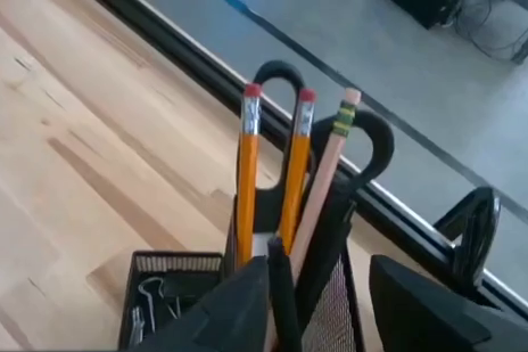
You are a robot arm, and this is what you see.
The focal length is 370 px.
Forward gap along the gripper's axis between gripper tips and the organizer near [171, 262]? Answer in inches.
4.3 inches.
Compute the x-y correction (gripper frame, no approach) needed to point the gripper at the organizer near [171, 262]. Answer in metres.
Move 0.086 metres to the left and 0.060 metres down.
